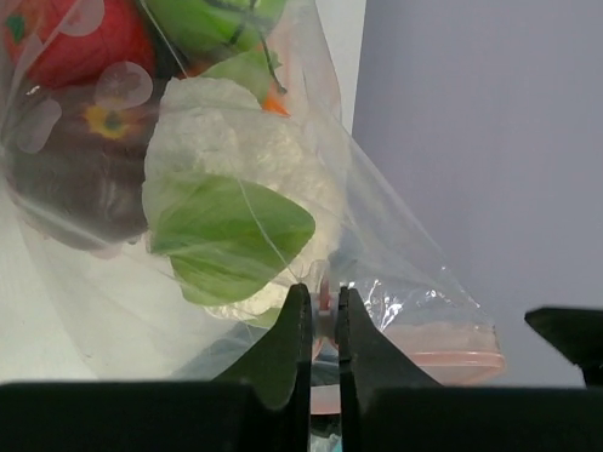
Operator: Could you check if point (551, 142) is closer to the camera than 900mm? (Y/N)
Robot: Y
Operator: Is it point (220, 274) or point (580, 40) that's closer to the camera?
Robot: point (220, 274)
Operator: Along the viewing direction, how far away is point (564, 217)?
Robot: 660mm
Operator: distance from camera to point (545, 218)?
Robot: 674mm
